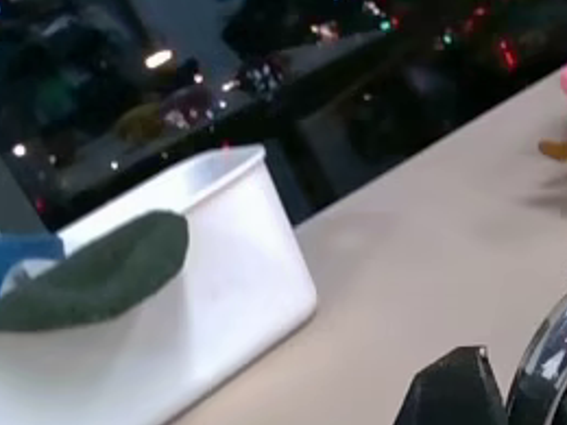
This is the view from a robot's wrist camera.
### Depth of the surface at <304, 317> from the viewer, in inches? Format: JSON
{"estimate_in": 17.2}

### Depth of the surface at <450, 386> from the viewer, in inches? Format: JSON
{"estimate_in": 3.0}

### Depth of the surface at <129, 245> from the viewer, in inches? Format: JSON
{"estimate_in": 14.3}

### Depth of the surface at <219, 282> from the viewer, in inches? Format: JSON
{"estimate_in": 16.1}

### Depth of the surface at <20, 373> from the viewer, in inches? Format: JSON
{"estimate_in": 14.3}

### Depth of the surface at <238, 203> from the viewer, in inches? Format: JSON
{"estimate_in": 16.3}

